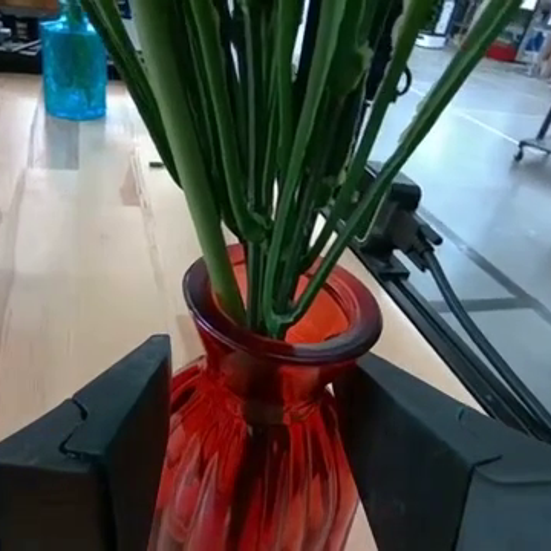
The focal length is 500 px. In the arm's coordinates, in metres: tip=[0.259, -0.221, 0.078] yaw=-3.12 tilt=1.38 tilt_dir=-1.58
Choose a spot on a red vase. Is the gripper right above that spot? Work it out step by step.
Red vase: pixel (259, 489)
Going straight down, the gripper lands at: (258, 365)
Error right in the picture ≈ 0.001 m
Error up in the picture ≈ -0.023 m
Picture right, in the arm's axes = (cos(yaw), sin(yaw)) = (cos(-3.12), sin(-3.12)) = (-1.000, -0.022)
Picture up, in the arm's axes = (-sin(yaw), cos(yaw)) = (0.022, -1.000)
Move = error right · picture right + error up · picture up = 0.001 · (-1.000, -0.022) + (-0.023) · (0.022, -1.000) = (-0.002, 0.023) m
Target = tip + move = (0.259, -0.221) + (-0.002, 0.023) = (0.257, -0.198) m
Length of the move = √((-0.002)² + 0.023²) = 0.023 m
Lined up (within 0.02 m)? 0.023 ≥ 0.02, so no
